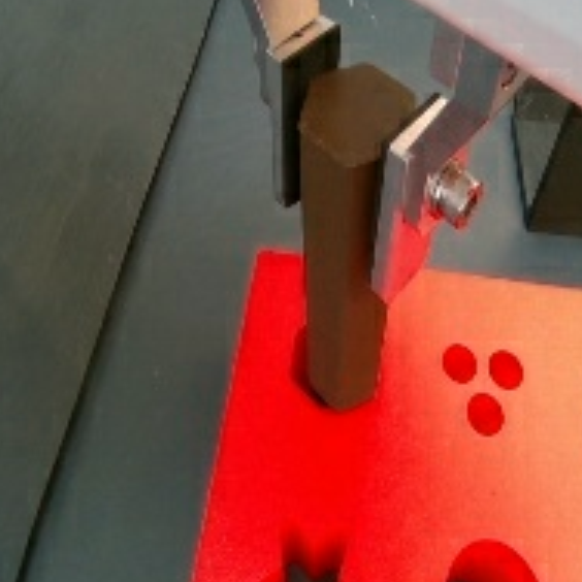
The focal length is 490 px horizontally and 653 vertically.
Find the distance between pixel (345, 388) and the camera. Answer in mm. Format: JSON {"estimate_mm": 182}
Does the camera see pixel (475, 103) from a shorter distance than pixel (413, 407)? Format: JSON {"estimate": true}
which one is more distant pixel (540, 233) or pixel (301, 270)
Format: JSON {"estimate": "pixel (540, 233)"}
